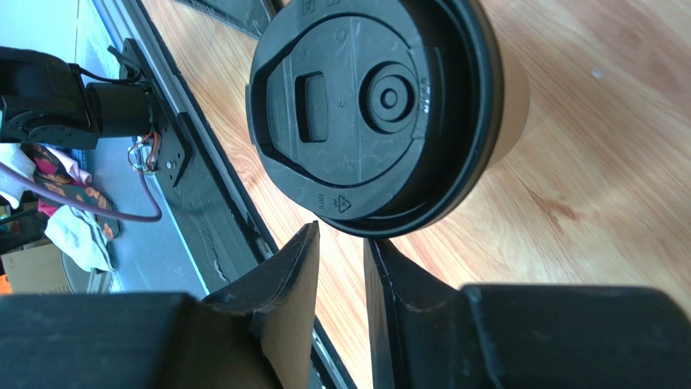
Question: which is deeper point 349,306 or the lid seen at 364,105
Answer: point 349,306

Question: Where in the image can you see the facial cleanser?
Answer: not visible

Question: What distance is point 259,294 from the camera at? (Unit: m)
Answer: 0.076

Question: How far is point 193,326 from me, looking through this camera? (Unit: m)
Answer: 0.036

